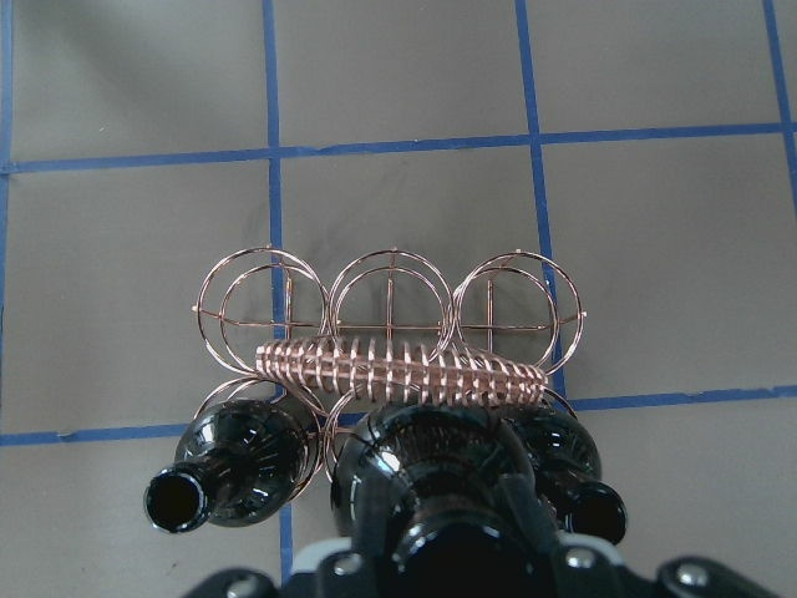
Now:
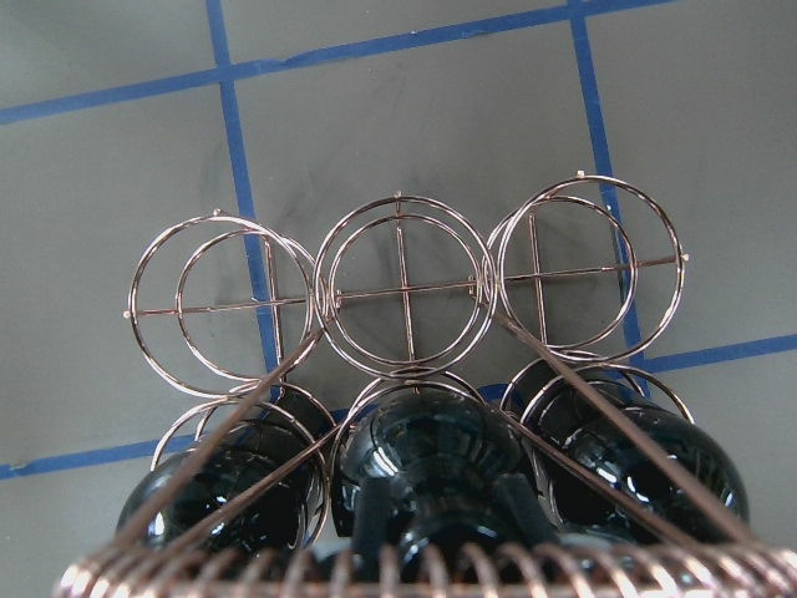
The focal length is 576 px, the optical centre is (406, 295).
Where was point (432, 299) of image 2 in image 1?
[409, 336]
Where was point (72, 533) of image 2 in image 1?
[98, 494]
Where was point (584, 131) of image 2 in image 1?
[534, 225]
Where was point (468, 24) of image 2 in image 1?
[457, 139]
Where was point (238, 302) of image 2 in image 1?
[260, 321]
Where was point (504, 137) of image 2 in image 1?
[475, 222]
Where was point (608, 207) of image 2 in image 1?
[546, 282]
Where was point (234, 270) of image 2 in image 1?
[261, 298]
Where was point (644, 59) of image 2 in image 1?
[581, 178]
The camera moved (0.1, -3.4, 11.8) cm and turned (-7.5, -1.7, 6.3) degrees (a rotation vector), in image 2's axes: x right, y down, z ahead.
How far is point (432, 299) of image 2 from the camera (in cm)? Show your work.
In image 1: (409, 336)
Lens distortion: small
Without the rotation = (409, 336) rotated by (7.5, 1.7, -6.3) degrees = (426, 259)
Disparity in y = 259 - 299 = -40 px
Pixels from centre = 259 - 295 = -36 px
Depth = (focal length · move down - pixels from centre · move ahead) / disparity = (576 · (-3.4) - (-36) · 11.8) / (-40) = (-1958.4 - (-424.8)) / (-40) = -1533.6 / (-40) = 38.3 cm
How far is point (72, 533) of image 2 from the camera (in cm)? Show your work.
In image 1: (98, 494)
Lens distortion: small
Without the rotation = (98, 494) rotated by (7.5, 1.7, -6.3) degrees = (149, 440)
Disparity in y = 440 - 533 = -93 px
Pixels from centre = 440 - 295 = 145 px
Depth = (focal length · move down - pixels from centre · move ahead) / disparity = (576 · (-3.4) - 145 · 11.8) / (-93) = (-1958.4 - 1711) / (-93) = -3669.4 / (-93) = 39.5 cm
